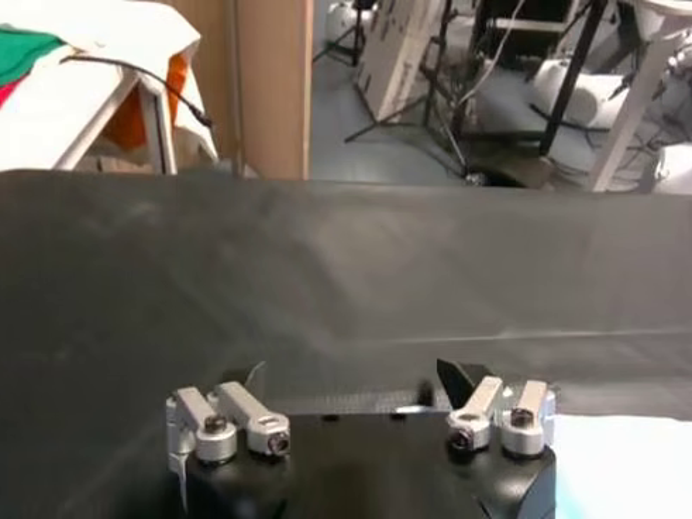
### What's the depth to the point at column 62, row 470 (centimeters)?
18.1 cm

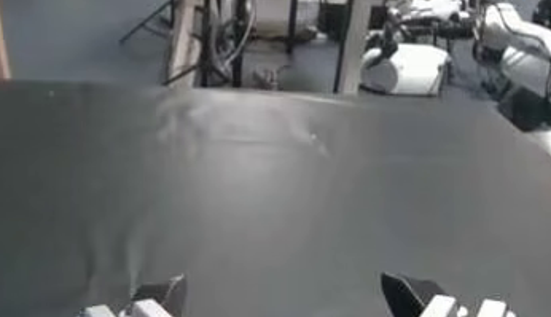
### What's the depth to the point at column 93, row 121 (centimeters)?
51.0 cm

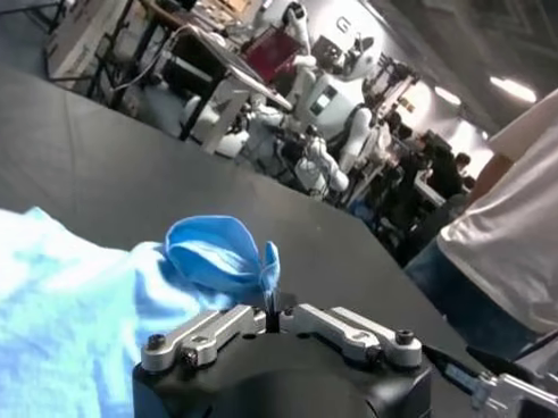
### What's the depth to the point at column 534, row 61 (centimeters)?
526.6 cm

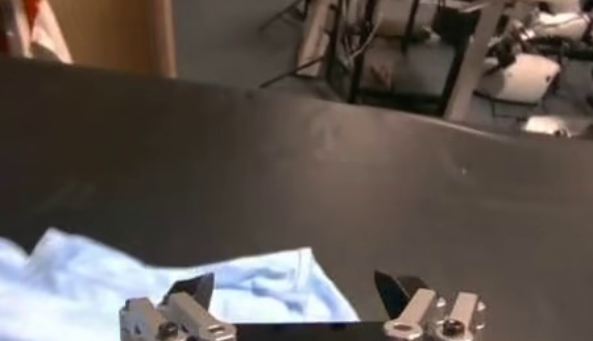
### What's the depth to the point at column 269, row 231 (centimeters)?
35.4 cm

